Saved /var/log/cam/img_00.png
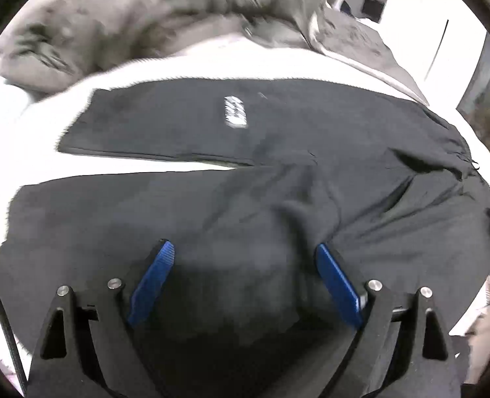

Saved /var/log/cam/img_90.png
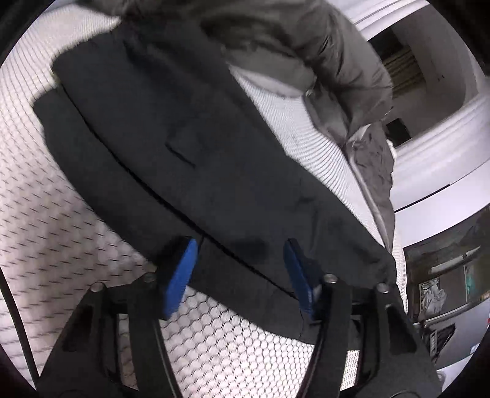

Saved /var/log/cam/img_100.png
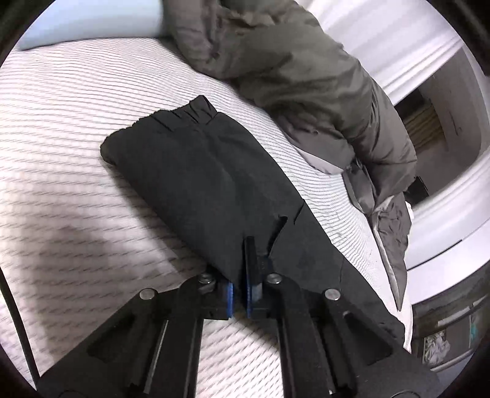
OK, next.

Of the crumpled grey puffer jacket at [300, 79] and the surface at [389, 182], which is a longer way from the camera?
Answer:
It's the surface at [389, 182].
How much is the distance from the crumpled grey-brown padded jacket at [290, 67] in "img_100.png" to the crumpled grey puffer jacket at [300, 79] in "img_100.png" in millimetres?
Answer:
Estimated: 26 millimeters.
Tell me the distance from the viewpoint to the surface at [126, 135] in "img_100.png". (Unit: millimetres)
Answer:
That's 114 millimeters.
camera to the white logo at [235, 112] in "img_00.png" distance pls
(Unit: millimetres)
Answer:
I'd estimate 231 millimeters.
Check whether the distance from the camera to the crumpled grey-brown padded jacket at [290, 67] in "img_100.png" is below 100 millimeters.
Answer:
No
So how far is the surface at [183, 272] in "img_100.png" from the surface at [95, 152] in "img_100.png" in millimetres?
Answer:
Approximately 111 millimeters.
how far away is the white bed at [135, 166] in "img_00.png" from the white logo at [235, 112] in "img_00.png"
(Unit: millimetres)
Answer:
Around 135 millimeters.
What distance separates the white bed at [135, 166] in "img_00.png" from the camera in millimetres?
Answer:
About 175 millimeters.
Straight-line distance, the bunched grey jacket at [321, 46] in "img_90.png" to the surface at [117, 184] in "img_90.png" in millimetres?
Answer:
Estimated: 427 millimeters.
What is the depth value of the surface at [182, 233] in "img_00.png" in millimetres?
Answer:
Roughly 143 millimeters from the viewpoint.
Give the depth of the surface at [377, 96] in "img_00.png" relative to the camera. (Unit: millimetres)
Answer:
304 millimeters, roughly.
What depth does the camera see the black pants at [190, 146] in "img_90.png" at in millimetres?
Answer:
Close to 143 millimeters.
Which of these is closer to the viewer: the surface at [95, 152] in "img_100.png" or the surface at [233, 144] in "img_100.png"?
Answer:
The surface at [95, 152] in "img_100.png" is nearer the lens.
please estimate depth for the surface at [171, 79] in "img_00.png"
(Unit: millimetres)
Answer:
Roughly 259 millimeters.
